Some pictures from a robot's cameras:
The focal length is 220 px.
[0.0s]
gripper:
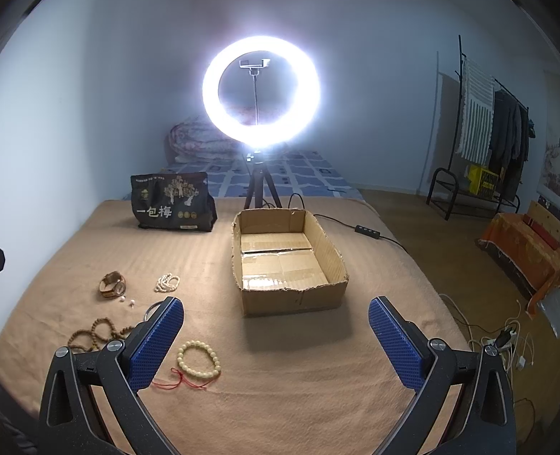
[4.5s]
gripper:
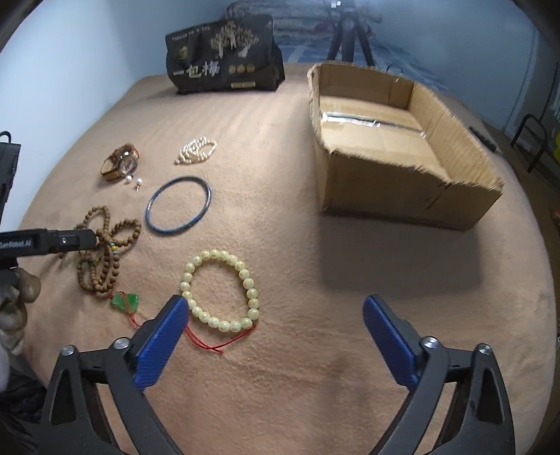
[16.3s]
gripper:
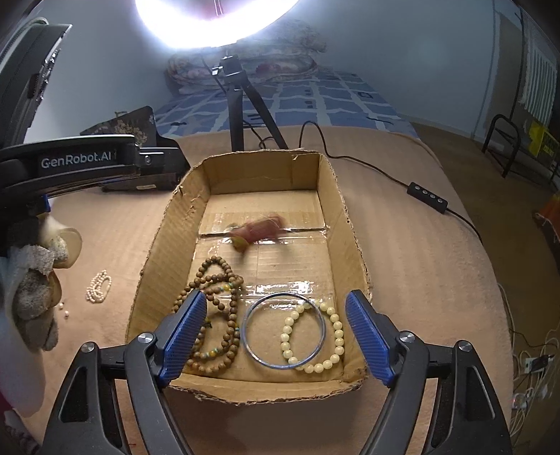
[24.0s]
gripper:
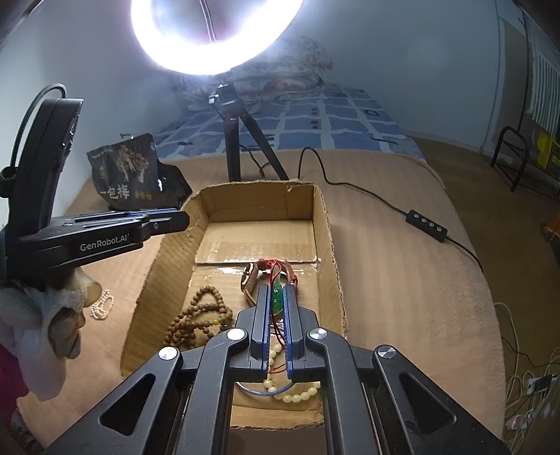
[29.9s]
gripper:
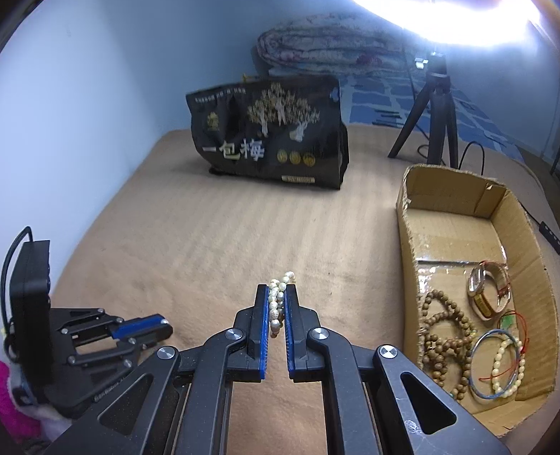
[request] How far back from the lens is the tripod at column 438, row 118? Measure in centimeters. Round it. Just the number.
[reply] 18
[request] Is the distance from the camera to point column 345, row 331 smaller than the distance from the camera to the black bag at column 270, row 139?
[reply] yep
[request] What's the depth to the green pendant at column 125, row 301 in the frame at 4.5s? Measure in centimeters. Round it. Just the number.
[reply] 14
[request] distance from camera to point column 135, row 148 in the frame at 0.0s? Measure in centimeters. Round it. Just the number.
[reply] 82
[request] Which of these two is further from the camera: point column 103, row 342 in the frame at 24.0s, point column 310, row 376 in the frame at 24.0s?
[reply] point column 103, row 342 in the frame at 24.0s
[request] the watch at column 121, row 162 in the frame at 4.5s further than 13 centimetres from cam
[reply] yep
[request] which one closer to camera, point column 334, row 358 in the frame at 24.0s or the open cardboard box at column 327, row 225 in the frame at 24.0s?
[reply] point column 334, row 358 in the frame at 24.0s
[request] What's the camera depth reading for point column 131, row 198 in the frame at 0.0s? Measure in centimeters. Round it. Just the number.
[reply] 50
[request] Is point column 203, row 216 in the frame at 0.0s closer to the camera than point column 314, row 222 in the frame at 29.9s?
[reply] nope
